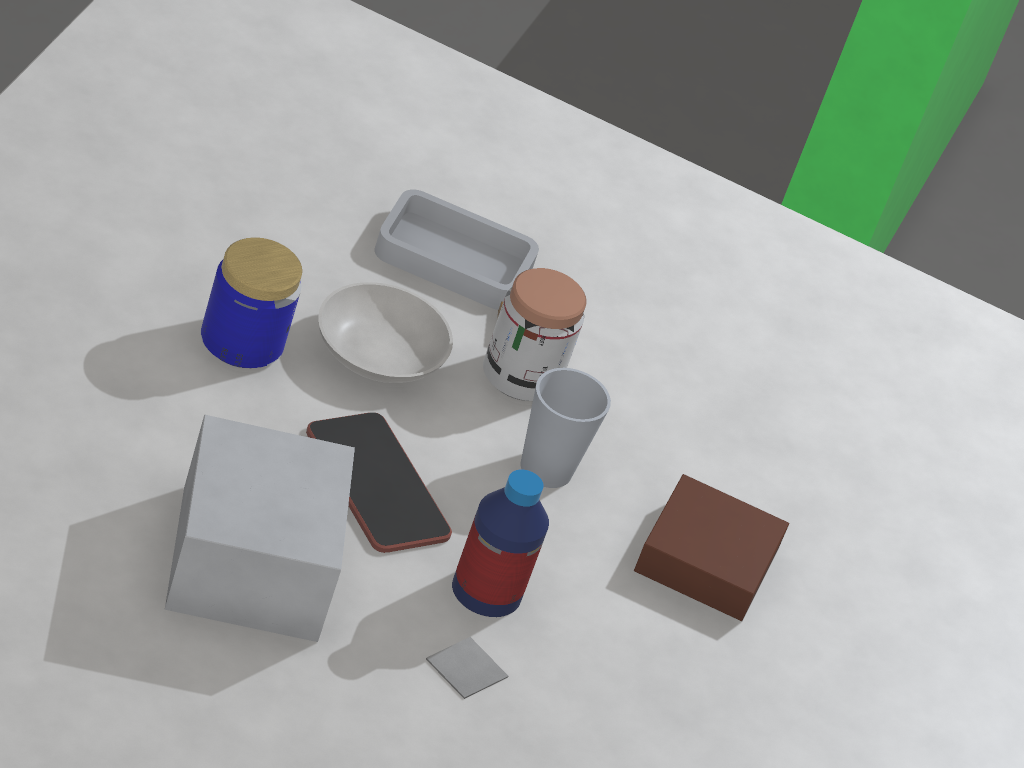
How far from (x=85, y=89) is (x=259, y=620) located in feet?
2.25

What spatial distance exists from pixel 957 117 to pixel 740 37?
35.7cm

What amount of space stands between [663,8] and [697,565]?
7.983ft

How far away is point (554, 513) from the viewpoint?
3.26 meters

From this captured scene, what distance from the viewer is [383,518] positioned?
318.8 cm

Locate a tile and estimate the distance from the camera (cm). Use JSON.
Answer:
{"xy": [467, 667], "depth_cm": 309.3}

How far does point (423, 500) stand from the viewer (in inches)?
126.65

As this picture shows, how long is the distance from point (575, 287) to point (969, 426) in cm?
42.4

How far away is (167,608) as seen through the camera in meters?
3.05

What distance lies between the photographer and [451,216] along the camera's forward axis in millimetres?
3494

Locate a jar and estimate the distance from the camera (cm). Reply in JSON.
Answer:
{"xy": [252, 303], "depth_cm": 323.8}

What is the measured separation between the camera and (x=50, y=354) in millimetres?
3243

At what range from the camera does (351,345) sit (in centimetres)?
334.6

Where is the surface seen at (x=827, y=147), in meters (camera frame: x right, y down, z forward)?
(0.406, -0.304, 4.819)

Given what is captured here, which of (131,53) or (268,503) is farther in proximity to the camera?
(131,53)

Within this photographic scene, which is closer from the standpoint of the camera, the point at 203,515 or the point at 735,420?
the point at 203,515

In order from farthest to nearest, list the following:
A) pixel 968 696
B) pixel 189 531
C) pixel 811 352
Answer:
pixel 811 352 > pixel 968 696 > pixel 189 531

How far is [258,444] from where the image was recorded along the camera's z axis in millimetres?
3099

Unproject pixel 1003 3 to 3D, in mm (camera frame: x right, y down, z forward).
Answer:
(682, -528, 5195)
